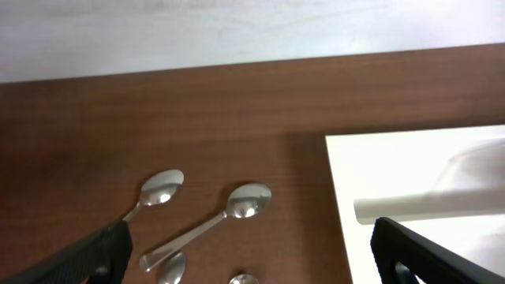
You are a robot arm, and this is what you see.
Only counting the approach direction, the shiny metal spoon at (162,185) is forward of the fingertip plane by 22 cm.
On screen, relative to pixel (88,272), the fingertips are higher.
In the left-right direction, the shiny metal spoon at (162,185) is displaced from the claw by 12 cm left.
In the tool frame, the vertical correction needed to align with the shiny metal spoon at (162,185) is 14 cm down.
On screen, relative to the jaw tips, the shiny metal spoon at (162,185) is higher.
